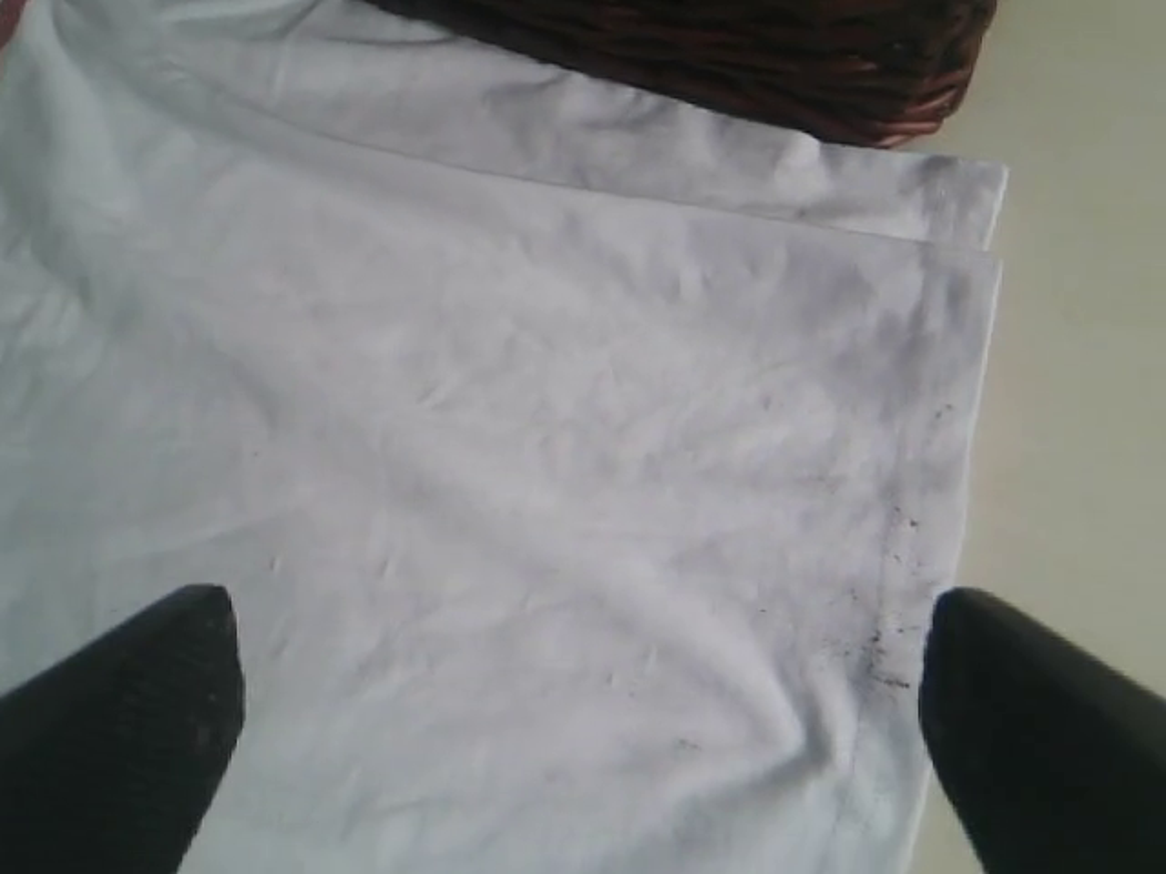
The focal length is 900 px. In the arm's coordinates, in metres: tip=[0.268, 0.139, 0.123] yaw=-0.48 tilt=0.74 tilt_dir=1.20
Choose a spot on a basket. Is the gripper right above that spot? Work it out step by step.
Basket: pixel (766, 55)
Going straight down, the gripper lands at: (615, 704)
Offset right in the image ≈ 0.052 m
Offset up in the image ≈ 0.210 m
Image right, in the arm's axes = (cos(yaw), sin(yaw)) = (cos(-0.48), sin(-0.48)) = (0.887, -0.462)
Image up, in the arm's axes = (-sin(yaw), cos(yaw)) = (0.462, 0.887)
Move = offset right * image right + offset up * image up = 0.052 * (0.887, -0.462) + 0.210 * (0.462, 0.887) = (0.143, 0.162) m
Target = tip + move = (0.268, 0.139) + (0.143, 0.162) = (0.411, 0.301) m
Length of the move = sqrt(0.143^2 + 0.162^2) = 0.216 m
Lined up (within 0.02 m)? 0.216 >= 0.02, so no
